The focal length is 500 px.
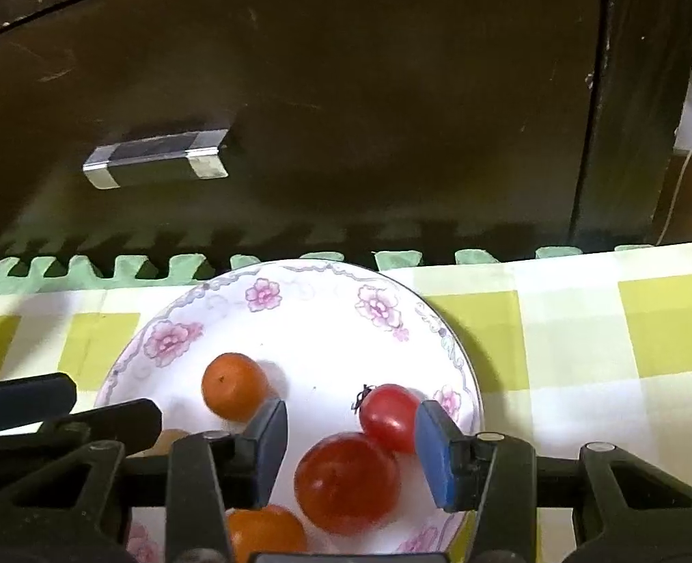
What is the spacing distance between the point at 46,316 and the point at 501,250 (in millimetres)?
307

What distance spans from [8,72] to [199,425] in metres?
0.232

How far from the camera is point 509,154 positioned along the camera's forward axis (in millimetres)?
238

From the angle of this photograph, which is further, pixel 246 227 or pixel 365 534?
pixel 246 227

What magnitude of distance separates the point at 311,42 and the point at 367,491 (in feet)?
0.618

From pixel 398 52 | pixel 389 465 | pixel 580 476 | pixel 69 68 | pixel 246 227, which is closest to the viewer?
pixel 580 476

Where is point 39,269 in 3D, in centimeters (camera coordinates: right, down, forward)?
(-24.0, -1.0, 34.7)

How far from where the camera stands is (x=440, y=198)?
266mm

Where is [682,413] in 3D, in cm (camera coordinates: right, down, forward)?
(16.0, 6.2, 19.8)

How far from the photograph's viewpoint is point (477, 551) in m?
0.060

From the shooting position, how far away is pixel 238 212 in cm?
29.5

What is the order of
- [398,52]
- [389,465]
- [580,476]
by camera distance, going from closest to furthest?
[580,476], [389,465], [398,52]

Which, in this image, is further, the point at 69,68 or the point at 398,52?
the point at 69,68

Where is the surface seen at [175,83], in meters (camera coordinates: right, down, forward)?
(-0.086, -0.100, 0.235)

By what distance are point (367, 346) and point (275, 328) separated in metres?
0.051

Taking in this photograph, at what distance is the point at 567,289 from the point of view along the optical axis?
0.253 m

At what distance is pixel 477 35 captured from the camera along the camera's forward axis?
0.642ft

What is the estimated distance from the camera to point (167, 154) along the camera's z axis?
0.249m

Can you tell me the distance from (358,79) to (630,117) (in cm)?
13.1

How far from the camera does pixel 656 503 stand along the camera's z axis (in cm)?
6.9

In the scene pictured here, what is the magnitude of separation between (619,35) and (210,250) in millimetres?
266

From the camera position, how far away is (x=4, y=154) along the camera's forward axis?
28.2 centimetres

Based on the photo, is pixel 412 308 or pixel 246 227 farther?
pixel 246 227
